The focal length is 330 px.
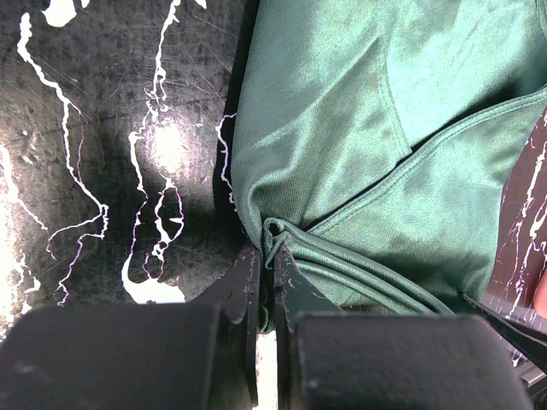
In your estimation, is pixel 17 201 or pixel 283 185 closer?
pixel 17 201

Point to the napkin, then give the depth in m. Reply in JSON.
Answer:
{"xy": [342, 128], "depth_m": 0.169}

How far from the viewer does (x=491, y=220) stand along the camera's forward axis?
0.250m

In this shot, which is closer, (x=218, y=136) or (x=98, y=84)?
(x=98, y=84)

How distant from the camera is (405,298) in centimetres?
21.1

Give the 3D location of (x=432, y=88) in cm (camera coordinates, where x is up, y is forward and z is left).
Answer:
(7.0, 19.4, -9.2)

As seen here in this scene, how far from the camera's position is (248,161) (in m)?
0.143

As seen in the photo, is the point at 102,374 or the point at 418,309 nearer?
the point at 102,374

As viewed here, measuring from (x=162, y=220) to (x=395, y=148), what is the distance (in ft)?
0.438

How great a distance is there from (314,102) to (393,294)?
0.420 ft

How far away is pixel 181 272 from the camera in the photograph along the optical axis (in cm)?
14.6

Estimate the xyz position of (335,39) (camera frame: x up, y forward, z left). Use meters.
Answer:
(0.076, 0.149, -0.027)

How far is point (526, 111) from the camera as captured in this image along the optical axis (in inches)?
9.09

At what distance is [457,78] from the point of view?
202 millimetres

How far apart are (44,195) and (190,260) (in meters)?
0.060

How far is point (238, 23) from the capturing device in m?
0.129

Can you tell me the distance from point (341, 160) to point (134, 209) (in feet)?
0.339

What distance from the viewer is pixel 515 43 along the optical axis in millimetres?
219
